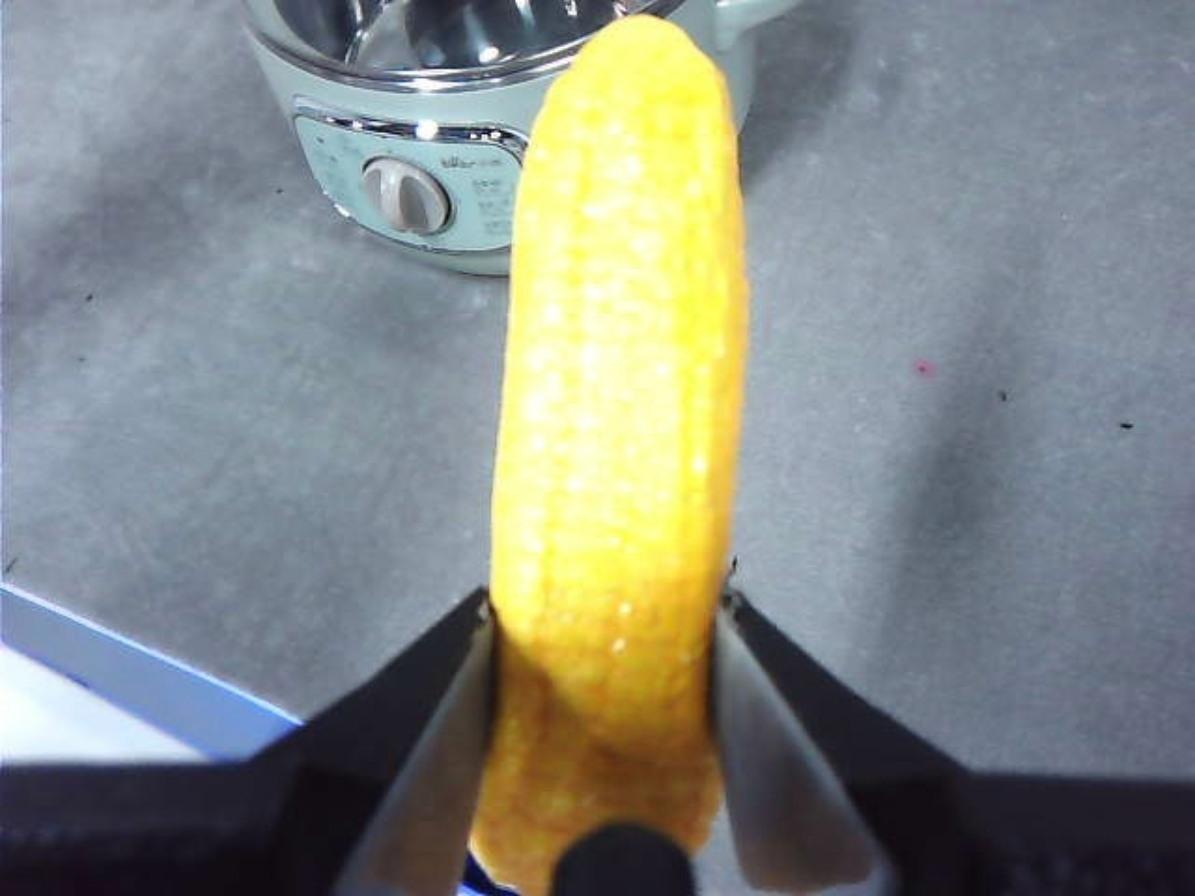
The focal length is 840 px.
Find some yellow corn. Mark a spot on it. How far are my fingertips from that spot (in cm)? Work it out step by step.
Where the fingertips would meet: at (611, 607), depth ≈ 13.4 cm
Yellow corn: at (624, 374), depth ≈ 11.3 cm
Ahead = object depth - fingertip depth = 11.3 - 13.4 = -2.1 cm
Right of the fingertips ≈ 0.2 cm
Down from the fingertips ≈ -3.5 cm
Total distance = √(ahead² + right² + down²) = √((-2.1)² + 0.2² + (-3.5)²) = 4.1 cm
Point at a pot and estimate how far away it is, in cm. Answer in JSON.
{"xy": [465, 187], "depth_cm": 35.7}
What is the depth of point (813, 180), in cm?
45.4
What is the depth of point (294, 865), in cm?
6.1
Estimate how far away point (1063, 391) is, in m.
0.384
